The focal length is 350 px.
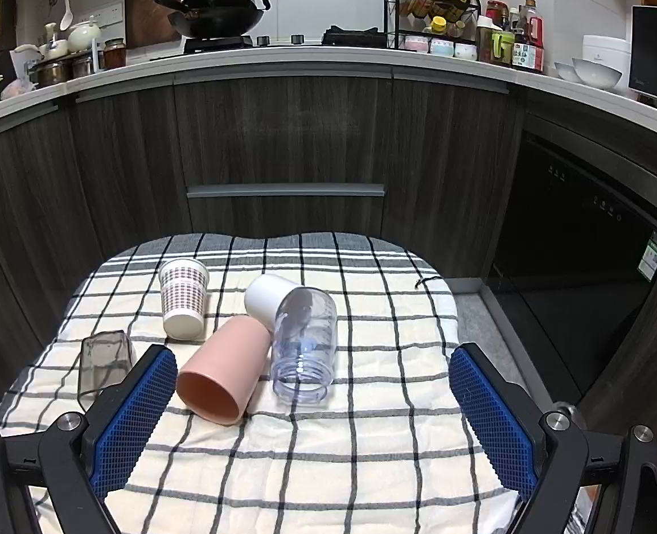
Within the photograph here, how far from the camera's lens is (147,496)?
241 mm

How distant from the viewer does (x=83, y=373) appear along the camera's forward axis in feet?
0.961

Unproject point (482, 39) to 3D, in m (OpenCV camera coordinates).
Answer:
(0.570, -0.810, 0.982)

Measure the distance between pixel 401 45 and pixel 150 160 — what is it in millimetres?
949

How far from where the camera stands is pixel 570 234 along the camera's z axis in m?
0.706

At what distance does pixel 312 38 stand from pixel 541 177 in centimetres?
104.8

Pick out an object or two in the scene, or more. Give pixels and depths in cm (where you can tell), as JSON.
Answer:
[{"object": "dotted paper cup", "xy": [183, 296], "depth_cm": 41.0}, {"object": "pink cup", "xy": [221, 378], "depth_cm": 29.7}, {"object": "white cup", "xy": [271, 298], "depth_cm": 41.0}, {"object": "clear plastic cup", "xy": [304, 342]}, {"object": "white counter", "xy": [284, 58], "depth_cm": 77.4}]

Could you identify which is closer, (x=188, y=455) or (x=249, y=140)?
(x=188, y=455)

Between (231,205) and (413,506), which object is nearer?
(413,506)

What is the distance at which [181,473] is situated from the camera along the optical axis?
0.268 m

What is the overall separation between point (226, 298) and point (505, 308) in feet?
3.001

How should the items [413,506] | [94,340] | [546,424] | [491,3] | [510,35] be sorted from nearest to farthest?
[546,424] < [413,506] < [94,340] < [510,35] < [491,3]

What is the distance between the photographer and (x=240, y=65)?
2.605 feet

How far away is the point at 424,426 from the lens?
0.327 metres

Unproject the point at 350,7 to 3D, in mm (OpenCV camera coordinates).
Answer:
(106, -1065, 1157)

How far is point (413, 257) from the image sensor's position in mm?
599

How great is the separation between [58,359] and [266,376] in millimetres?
292

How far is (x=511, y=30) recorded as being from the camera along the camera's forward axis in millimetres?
906
